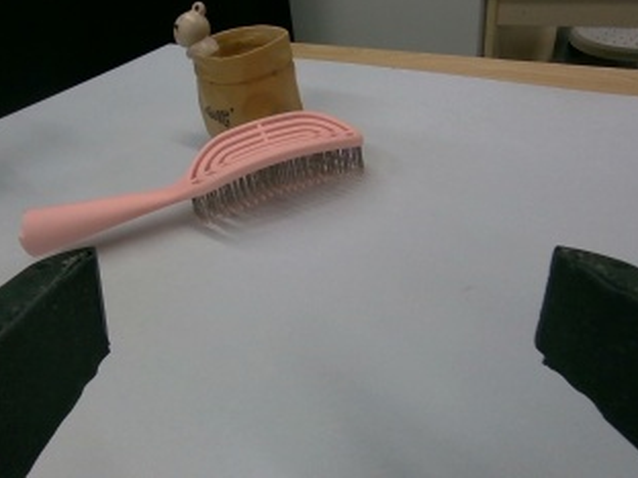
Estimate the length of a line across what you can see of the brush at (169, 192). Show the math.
Real size: about 21.5 cm
Endpoints: (21, 244), (354, 129)
Apparent size = sqrt((354 - 21)^2 + (244 - 129)^2) = 352 px
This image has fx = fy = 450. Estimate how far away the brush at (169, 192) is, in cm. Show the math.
Depth = focal length * real size / apparent size = 450 * 21.5 / 352 = 27.5 cm
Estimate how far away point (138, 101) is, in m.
0.506
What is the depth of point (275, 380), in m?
0.187
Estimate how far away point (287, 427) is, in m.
0.170
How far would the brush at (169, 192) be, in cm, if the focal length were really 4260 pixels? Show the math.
Depth = focal length * real size / apparent size = 4260 * 21.5 / 352 = 260.2 cm
